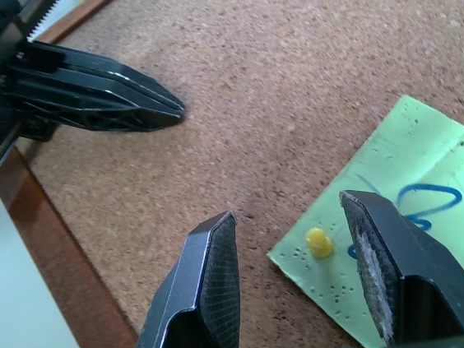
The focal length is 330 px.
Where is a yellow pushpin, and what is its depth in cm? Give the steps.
Pixel: (319, 242)
Edges: (312, 228), (326, 257)
Size in pixels = sqrt((326 - 312)^2 + (257 - 228)^2) = 32 px
Real size ≈ 1.1 cm
Distance = focal length * real size / size in pixels = 330 * 1.1 / 32 = 11.3 cm
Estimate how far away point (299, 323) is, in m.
0.10
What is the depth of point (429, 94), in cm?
12.9
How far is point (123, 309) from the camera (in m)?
0.12
